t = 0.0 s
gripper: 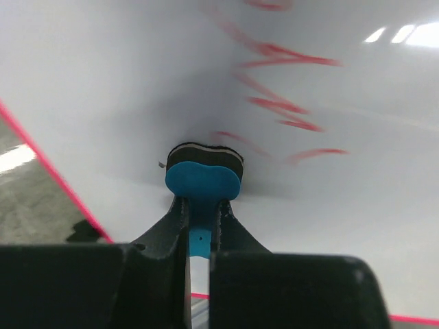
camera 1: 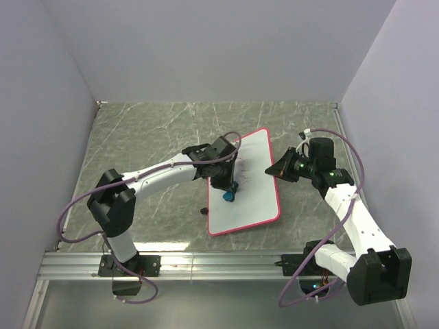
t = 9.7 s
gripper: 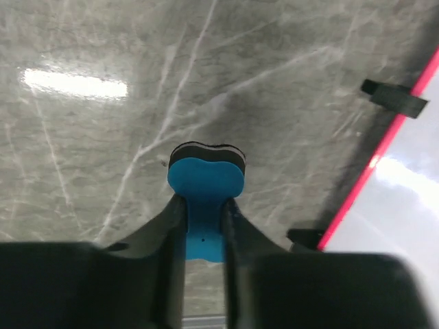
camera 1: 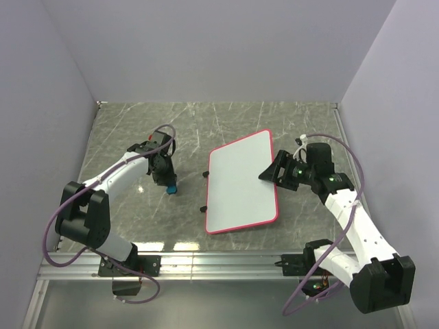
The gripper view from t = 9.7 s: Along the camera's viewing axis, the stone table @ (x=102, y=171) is 19.6cm out.
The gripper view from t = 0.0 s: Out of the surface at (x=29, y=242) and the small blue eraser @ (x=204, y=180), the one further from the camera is the surface at (x=29, y=242).
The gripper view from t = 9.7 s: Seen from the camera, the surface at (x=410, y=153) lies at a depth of 19.0cm.
